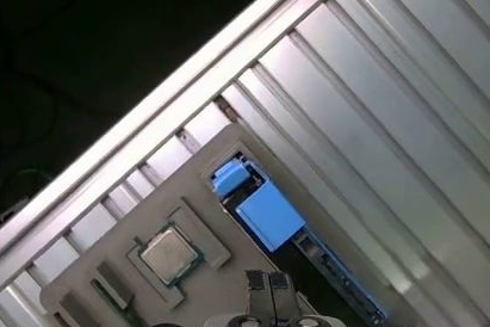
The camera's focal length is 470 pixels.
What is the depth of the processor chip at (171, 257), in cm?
35.0
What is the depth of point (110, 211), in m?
0.374
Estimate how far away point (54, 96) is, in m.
1.206
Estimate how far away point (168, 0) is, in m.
1.216
